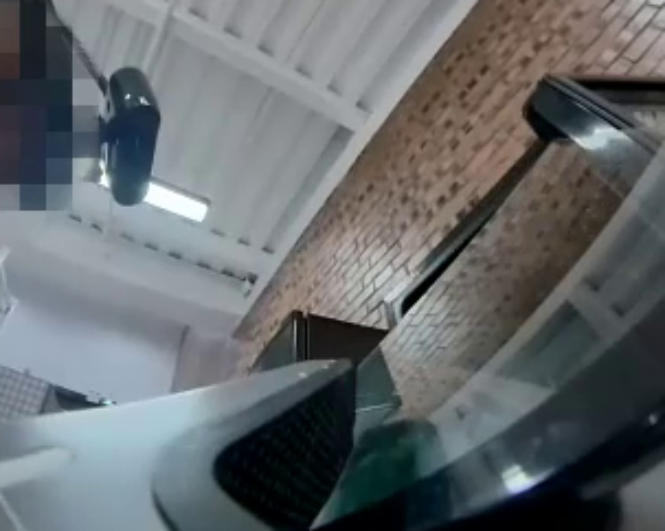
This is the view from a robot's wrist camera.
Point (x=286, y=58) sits 1.8 metres from the camera.
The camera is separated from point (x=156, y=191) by 2.0 metres.
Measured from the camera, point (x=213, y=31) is 1.6 metres away.
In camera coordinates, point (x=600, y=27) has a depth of 0.6 metres.
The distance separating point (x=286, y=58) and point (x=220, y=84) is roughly 0.5 metres.
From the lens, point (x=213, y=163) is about 2.4 metres away.
